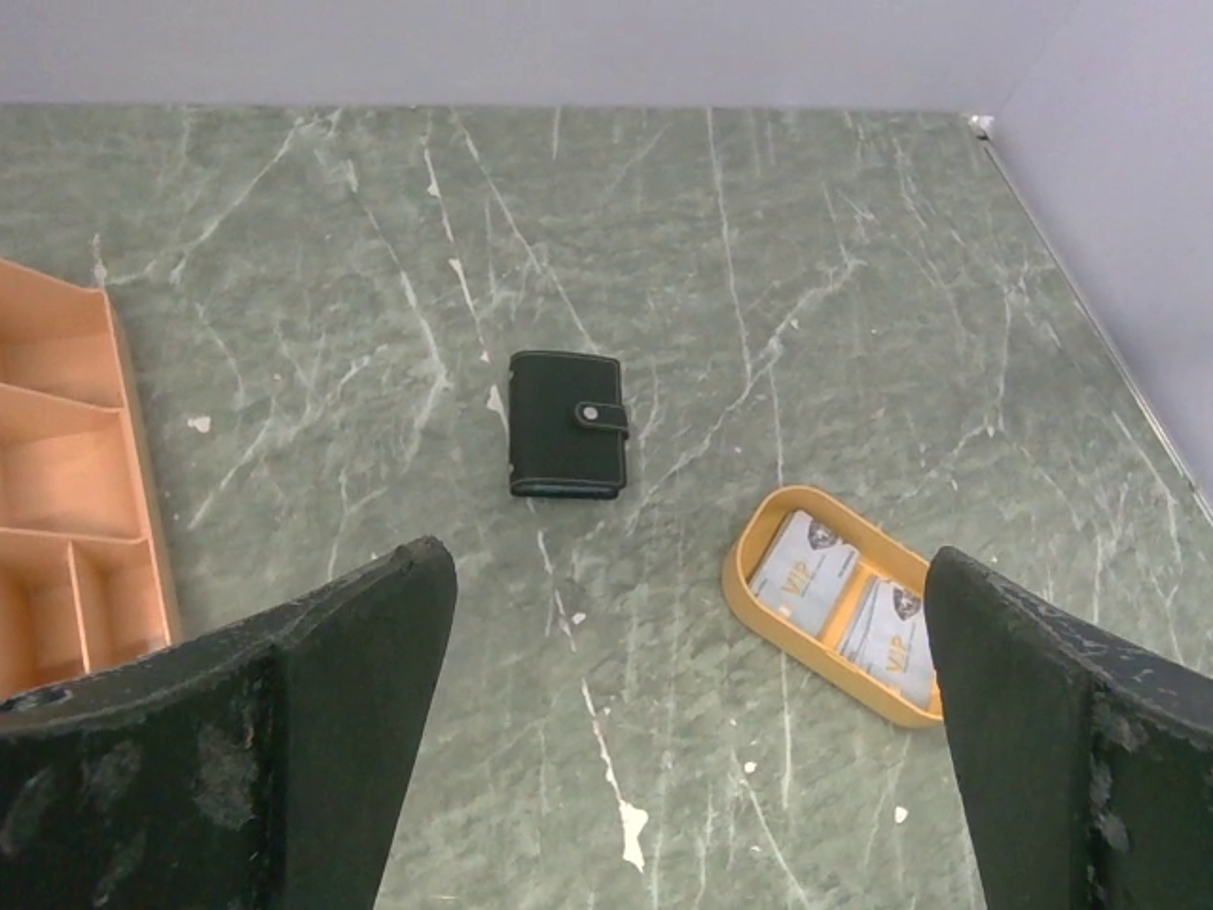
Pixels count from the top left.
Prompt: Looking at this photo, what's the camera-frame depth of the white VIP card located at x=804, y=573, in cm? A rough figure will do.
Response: 57

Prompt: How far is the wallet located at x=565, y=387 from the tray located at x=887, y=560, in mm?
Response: 260

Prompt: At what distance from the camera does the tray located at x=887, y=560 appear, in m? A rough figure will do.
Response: 0.59

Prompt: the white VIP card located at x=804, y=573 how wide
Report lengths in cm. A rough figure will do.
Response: 6

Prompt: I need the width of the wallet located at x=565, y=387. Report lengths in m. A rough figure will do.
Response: 0.08

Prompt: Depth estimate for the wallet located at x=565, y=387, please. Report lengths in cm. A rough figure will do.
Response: 57

